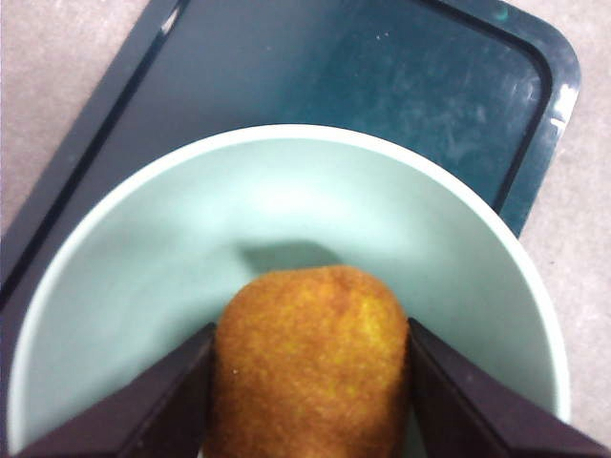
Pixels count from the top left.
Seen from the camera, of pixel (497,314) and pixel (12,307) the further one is pixel (12,307).
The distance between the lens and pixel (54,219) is 6.3 in.
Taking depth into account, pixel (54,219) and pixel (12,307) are 1.3 in apart.
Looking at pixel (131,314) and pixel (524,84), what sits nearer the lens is pixel (131,314).
